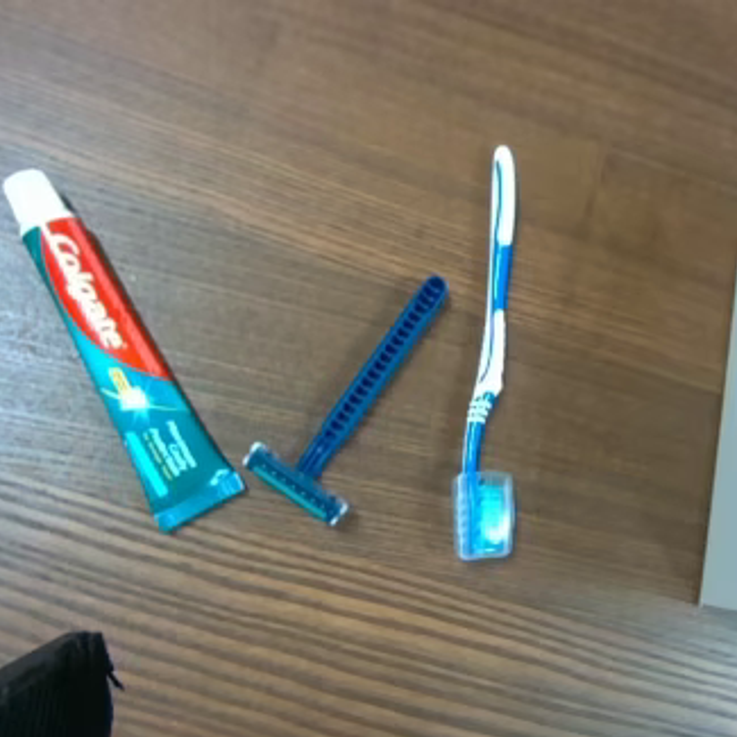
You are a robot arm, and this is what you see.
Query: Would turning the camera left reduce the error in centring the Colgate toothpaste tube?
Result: yes
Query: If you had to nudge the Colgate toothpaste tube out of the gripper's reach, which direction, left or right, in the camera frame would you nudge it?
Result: left
